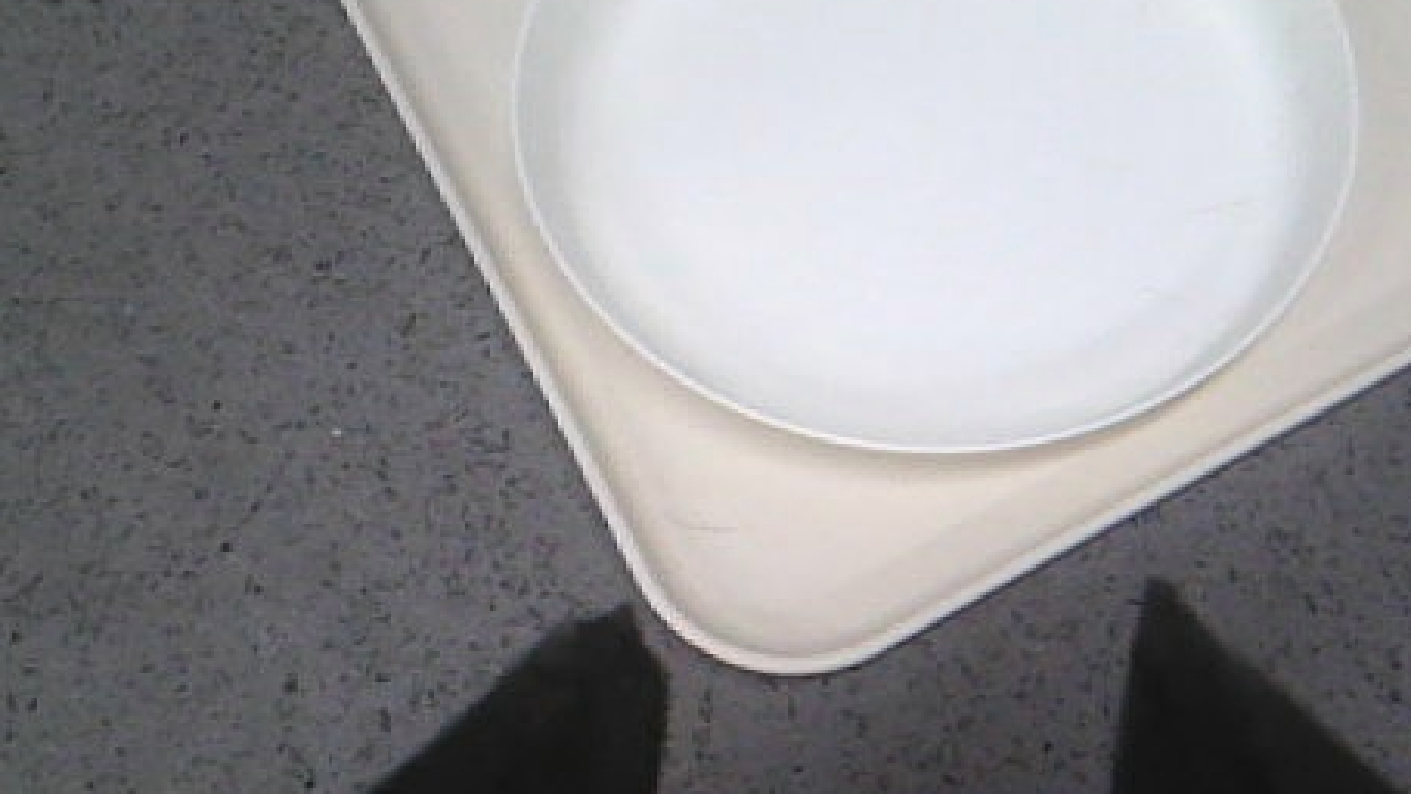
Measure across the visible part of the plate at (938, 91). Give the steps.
Actual size ≈ 18.4 cm
Edges: (516, 111), (1353, 111)
Size in pixels = 1353 - 516 = 837 px
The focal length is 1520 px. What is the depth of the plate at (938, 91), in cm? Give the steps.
Distance from the camera = focal length * actual size / size in pixels = 1520 * 18.4 / 837 = 33.4 cm
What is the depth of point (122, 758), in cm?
28.7
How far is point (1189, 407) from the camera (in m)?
0.319
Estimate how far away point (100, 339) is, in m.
0.328
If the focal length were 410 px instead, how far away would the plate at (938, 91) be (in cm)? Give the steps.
Distance from the camera = focal length * actual size / size in pixels = 410 * 18.4 / 837 = 9.0 cm
